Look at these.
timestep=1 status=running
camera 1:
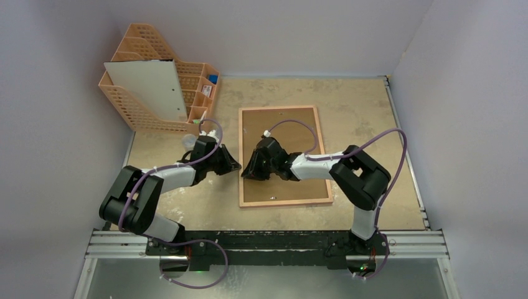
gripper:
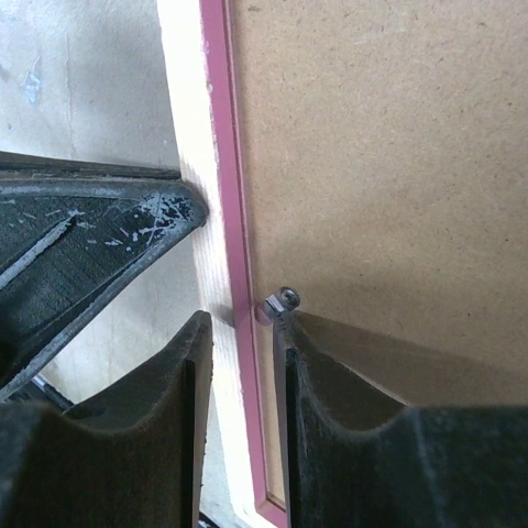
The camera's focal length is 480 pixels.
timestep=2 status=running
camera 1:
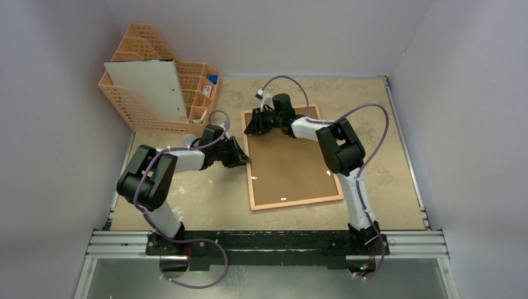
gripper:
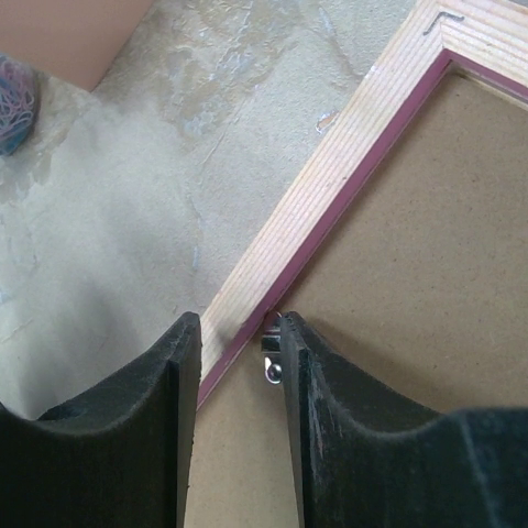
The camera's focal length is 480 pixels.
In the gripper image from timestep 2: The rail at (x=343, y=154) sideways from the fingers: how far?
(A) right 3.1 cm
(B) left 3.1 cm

A

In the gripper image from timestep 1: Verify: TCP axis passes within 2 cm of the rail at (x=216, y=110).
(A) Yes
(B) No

B

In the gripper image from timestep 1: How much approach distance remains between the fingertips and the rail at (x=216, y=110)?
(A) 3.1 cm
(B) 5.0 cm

A

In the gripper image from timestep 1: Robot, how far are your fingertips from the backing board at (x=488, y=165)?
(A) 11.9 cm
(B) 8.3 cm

B

